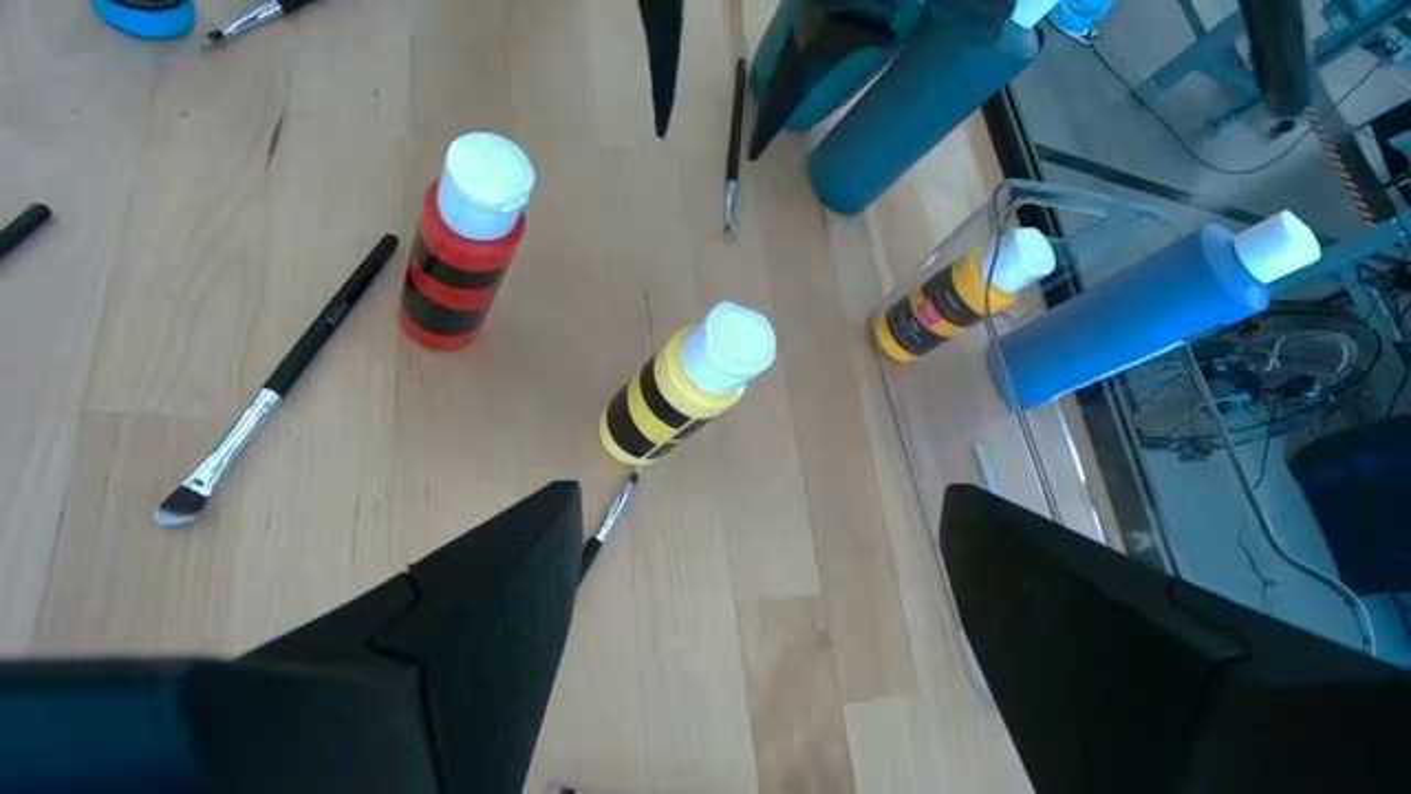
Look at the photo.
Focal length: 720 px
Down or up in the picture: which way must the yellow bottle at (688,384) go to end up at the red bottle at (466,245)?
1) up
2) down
1)
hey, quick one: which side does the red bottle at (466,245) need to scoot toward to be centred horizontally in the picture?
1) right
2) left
1)
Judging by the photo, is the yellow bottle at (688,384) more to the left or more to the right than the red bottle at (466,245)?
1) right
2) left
1)
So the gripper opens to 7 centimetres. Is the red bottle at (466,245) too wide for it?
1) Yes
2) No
2)
